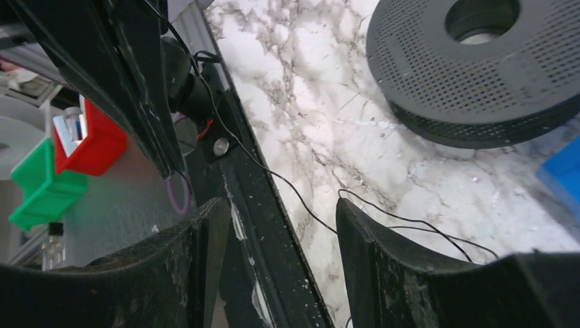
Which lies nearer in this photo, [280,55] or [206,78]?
[280,55]

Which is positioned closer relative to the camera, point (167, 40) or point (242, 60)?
point (167, 40)

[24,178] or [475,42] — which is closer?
[475,42]

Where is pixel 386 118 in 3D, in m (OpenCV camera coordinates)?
(0.108, -0.054, 0.339)

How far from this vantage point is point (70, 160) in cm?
55.3

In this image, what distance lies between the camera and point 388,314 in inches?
2.63

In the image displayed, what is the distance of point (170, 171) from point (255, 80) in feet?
1.145

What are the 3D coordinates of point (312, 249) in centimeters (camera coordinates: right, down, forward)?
(2.4, 9.6, 34.1)

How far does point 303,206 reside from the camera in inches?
14.27

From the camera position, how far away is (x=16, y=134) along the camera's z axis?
63.0 cm

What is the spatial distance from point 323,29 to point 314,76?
0.249 feet

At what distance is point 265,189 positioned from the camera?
0.398 metres

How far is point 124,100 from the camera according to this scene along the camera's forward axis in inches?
4.82

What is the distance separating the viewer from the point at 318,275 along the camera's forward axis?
1.080ft

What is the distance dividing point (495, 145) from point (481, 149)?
0.012 m

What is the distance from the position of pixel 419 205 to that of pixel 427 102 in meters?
0.104

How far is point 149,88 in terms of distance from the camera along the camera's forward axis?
12.6 centimetres
